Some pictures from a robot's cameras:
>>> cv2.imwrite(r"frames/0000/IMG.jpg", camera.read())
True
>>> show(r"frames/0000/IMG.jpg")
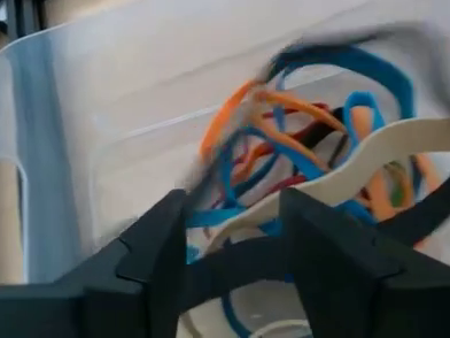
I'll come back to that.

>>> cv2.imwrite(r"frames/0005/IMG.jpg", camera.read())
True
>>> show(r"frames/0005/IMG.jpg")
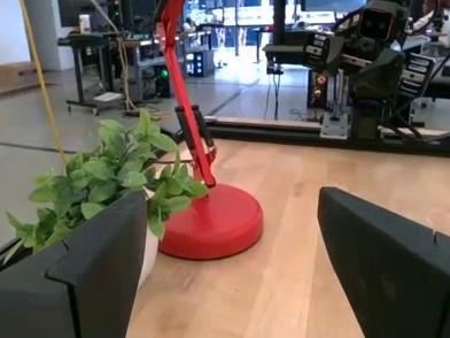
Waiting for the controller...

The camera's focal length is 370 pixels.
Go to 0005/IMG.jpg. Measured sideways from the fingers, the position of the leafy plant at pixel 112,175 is 7.7 cm to the left.
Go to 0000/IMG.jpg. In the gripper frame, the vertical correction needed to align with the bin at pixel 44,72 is 0.9 cm up.
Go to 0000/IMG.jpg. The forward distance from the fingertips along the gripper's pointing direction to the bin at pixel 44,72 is 15.3 cm.
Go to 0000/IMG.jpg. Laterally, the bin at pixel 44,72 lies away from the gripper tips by 11.3 cm to the left.
